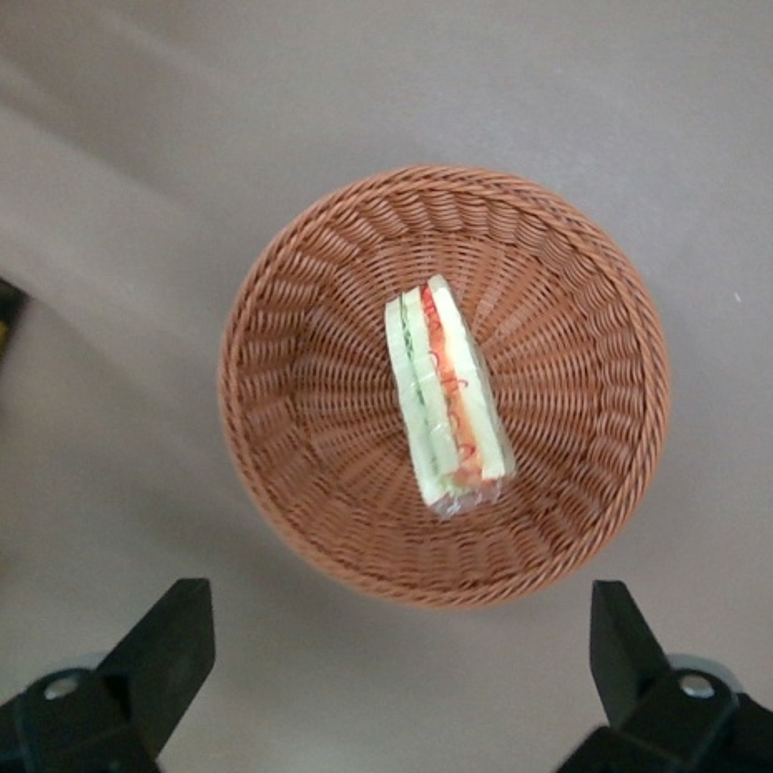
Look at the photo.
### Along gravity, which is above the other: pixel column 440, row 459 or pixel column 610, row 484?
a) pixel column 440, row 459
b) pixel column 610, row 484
a

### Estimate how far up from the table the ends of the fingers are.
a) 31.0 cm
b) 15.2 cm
a

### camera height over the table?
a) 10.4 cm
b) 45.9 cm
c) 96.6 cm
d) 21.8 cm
b

